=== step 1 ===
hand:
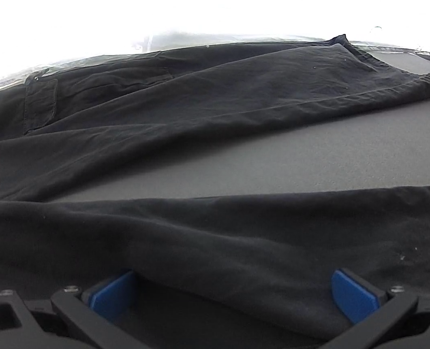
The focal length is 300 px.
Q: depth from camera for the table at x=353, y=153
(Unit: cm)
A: roughly 24.6 centimetres
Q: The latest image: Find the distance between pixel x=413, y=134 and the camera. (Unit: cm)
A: roughly 27.2 centimetres
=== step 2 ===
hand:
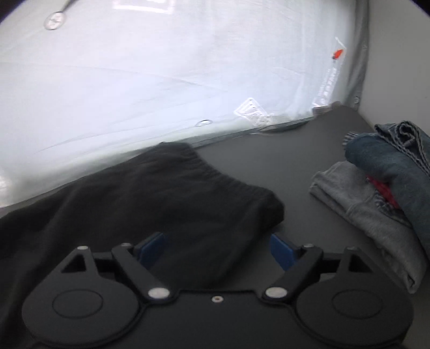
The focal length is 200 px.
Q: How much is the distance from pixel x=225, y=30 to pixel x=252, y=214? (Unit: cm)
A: roughly 26.8 centimetres
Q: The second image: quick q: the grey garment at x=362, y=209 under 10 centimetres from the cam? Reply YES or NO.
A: NO
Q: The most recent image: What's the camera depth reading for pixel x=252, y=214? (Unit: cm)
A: roughly 23.0 centimetres
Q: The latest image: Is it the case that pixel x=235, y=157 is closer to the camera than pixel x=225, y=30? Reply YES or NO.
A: NO
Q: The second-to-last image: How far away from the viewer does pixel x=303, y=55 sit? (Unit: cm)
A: roughly 42.0 centimetres
